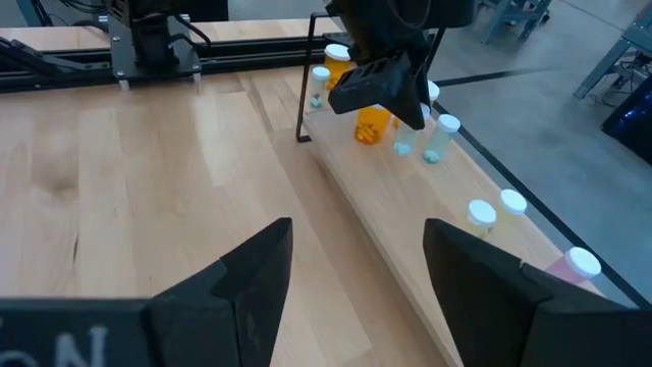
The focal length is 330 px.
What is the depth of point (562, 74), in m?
2.932
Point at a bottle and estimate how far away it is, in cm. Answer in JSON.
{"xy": [446, 127], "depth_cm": 39.0}
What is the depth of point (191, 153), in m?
0.439
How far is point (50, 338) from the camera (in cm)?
3.4
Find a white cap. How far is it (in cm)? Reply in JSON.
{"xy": [583, 261], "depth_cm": 28.5}
